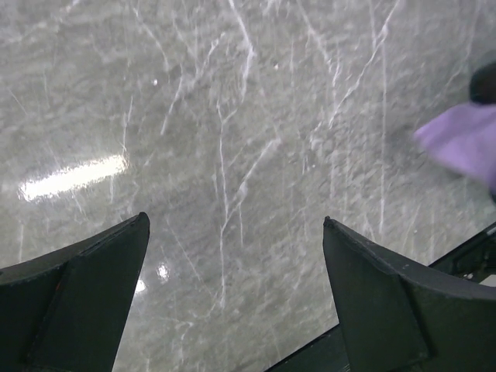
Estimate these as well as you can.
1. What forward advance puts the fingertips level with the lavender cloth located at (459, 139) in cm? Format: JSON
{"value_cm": 19.7}
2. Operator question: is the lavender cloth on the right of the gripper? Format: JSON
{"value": true}
